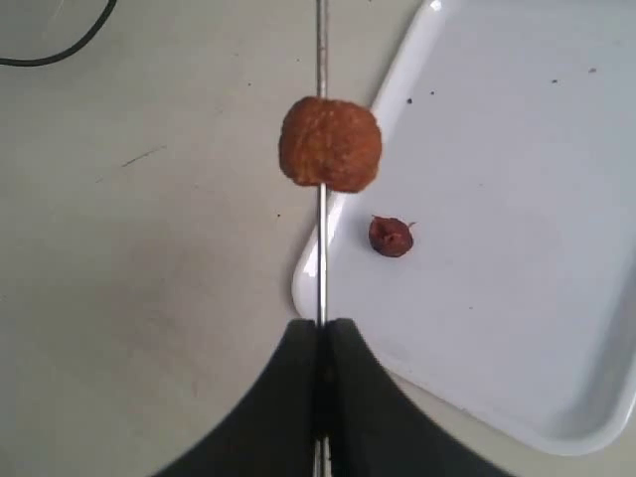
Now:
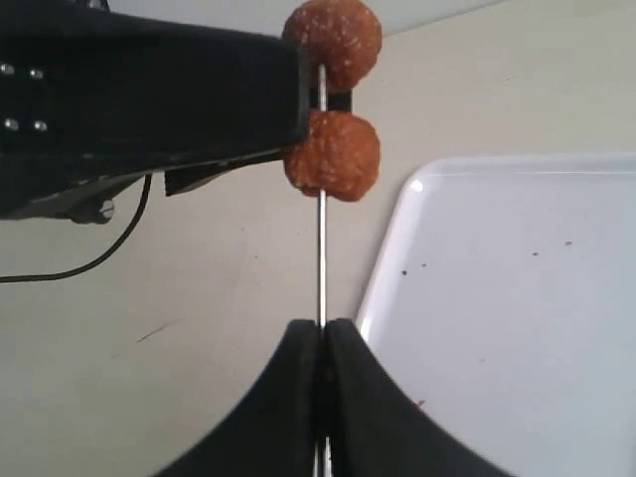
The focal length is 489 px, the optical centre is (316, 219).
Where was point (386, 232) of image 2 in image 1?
[394, 58]
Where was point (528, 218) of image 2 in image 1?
[554, 42]
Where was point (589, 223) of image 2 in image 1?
[621, 48]
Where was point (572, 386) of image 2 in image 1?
[570, 209]
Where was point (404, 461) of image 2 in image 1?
on the gripper
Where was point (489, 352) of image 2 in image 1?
[488, 178]
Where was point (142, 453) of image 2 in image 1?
[126, 268]
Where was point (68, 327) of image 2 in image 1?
[47, 151]
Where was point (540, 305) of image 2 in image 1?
[550, 132]
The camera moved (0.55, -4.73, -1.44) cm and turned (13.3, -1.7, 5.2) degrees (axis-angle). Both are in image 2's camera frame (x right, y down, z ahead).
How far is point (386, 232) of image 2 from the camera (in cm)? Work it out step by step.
Same point in image 1: (394, 58)
Lens distortion: small
With the camera's turn undone = (394, 58) rotated by (-13.3, 1.7, -5.2) degrees = (396, 170)
Parallax in y = 170 - 232 = -62 px
Pixels from centre = 170 - 219 = -49 px
Depth = (focal length * move down - pixels from centre * move ahead) / parallax = (489 * (-4.73) - (-49) * (-1.44)) / (-62) = (-2312.97 - 70.56) / (-62) = -2383.53 / (-62) = 38.4 cm
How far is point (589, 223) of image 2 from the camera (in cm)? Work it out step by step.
Same point in image 1: (621, 48)
Lens distortion: small
With the camera's turn undone = (621, 48) rotated by (-13.3, 1.7, -5.2) degrees = (612, 140)
Parallax in y = 140 - 223 = -83 px
Pixels from centre = 140 - 219 = -79 px
Depth = (focal length * move down - pixels from centre * move ahead) / parallax = (489 * (-4.73) - (-79) * (-1.44)) / (-83) = (-2312.97 - 113.76) / (-83) = -2426.73 / (-83) = 29.2 cm
